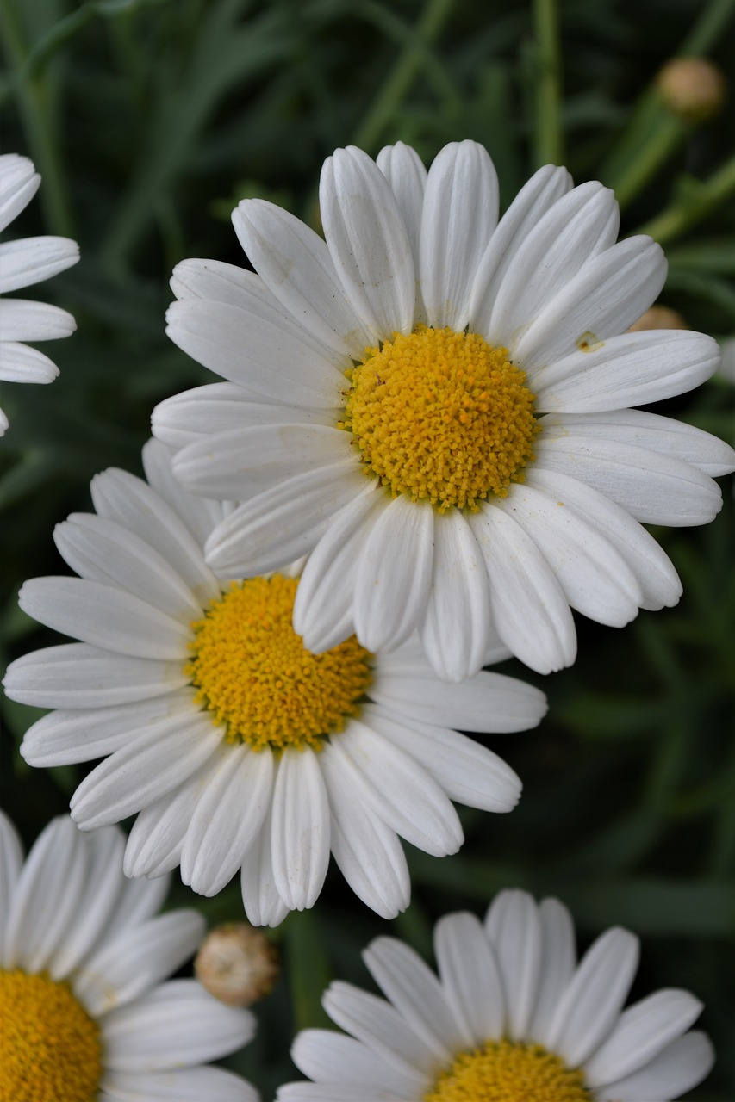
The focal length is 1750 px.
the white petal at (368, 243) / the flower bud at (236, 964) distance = 6 cm
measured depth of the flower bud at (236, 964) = 14 cm
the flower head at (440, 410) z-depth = 12 cm
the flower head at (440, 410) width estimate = 4 cm
